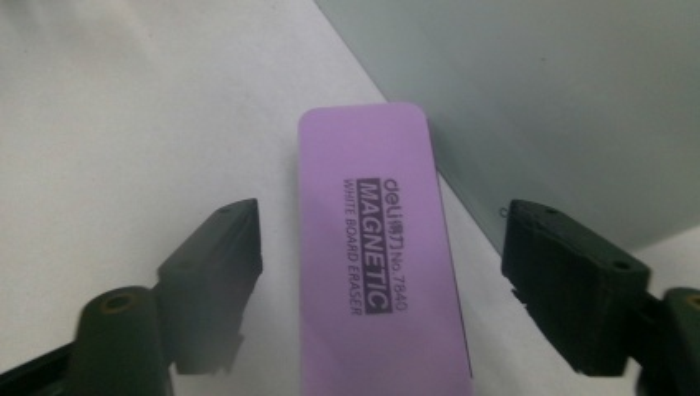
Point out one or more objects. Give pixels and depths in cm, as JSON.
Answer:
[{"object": "purple eraser", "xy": [380, 248], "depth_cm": 11.9}]

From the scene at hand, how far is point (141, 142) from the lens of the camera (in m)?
0.167

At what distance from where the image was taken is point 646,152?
3.74 inches

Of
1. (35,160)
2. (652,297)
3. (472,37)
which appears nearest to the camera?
(652,297)

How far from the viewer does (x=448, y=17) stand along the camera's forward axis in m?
0.134

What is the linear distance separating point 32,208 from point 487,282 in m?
0.195

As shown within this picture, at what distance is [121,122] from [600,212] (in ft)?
0.658

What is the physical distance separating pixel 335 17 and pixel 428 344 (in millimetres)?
166

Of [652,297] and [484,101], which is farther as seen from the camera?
[484,101]

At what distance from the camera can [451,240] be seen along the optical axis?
148mm

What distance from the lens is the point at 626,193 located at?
0.333 feet

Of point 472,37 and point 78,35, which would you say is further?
point 78,35

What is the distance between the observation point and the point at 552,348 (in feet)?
0.431

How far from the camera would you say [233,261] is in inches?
3.12

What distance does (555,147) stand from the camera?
0.115m

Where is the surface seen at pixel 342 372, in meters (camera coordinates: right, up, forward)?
(-0.002, -0.051, 0.104)

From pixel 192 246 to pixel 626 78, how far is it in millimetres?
115

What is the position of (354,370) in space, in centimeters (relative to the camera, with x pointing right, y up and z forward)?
(0.1, -5.0, 10.4)
